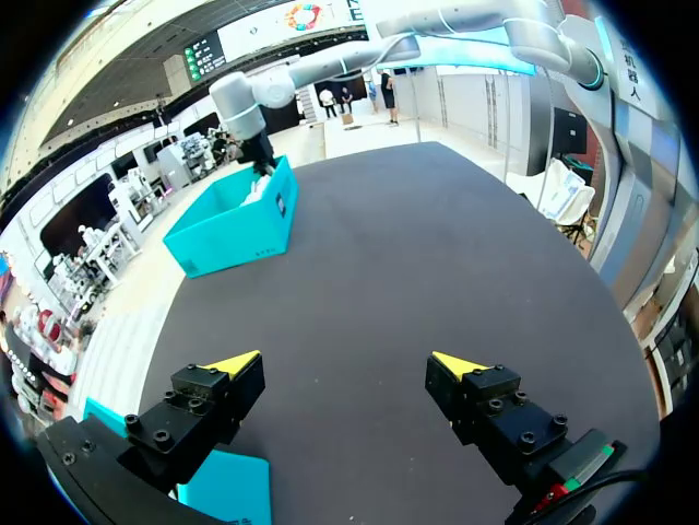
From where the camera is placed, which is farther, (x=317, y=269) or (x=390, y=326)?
(x=317, y=269)

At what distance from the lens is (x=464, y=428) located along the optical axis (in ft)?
0.204

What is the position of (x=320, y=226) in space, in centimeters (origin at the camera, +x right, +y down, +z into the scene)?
(-6.4, -9.9, 55.2)

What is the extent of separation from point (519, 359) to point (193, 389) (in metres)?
0.341

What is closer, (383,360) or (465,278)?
(383,360)

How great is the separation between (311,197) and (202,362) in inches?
21.67

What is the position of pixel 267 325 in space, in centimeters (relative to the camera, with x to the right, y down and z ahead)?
(-13.5, 9.7, 36.6)

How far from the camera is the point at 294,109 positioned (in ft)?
19.886

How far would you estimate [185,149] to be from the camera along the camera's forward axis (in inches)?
195.90

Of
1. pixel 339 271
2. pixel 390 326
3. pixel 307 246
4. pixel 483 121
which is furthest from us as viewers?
pixel 483 121

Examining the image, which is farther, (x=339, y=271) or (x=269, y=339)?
(x=339, y=271)

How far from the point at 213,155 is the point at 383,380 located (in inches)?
297.45

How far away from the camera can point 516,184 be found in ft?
3.827

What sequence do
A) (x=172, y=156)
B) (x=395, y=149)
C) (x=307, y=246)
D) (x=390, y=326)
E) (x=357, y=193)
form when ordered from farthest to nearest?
(x=172, y=156) → (x=395, y=149) → (x=357, y=193) → (x=307, y=246) → (x=390, y=326)

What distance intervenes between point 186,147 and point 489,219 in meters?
7.725

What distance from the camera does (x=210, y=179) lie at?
5044 millimetres

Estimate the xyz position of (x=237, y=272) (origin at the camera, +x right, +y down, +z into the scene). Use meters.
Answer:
(-0.252, 0.011, 0.491)

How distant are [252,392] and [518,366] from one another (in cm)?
30.8

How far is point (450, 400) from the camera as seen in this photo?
79 millimetres

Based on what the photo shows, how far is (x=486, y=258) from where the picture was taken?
368 millimetres

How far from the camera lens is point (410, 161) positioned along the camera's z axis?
0.771m

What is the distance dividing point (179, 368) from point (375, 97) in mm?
7770

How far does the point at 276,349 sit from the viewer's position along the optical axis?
328 millimetres
